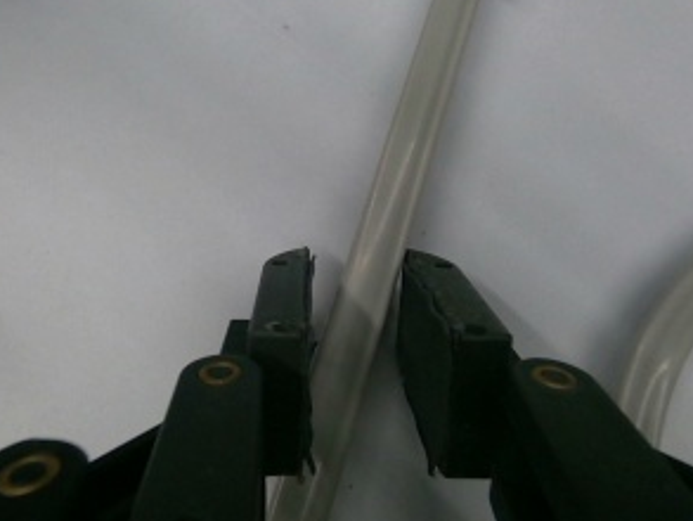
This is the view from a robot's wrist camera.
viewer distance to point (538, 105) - 5.2 inches
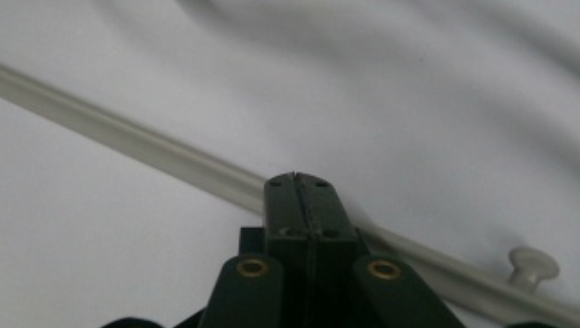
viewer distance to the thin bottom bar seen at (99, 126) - 5.0 inches
